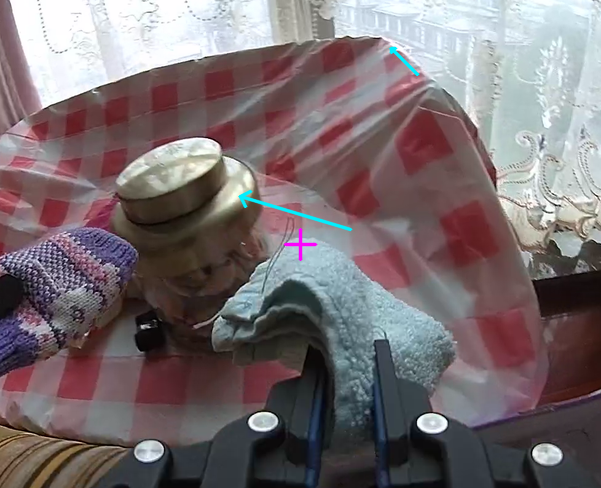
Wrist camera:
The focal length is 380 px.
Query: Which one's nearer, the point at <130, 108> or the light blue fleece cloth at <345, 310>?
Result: the light blue fleece cloth at <345, 310>
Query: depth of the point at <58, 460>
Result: about 22.6 cm
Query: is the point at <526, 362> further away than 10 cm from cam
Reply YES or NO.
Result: YES
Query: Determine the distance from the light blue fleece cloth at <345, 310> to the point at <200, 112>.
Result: about 63.3 cm
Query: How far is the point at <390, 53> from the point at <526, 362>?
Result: about 47.1 cm
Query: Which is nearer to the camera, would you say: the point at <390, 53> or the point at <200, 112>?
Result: the point at <390, 53>
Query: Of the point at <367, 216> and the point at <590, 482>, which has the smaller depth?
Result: the point at <590, 482>
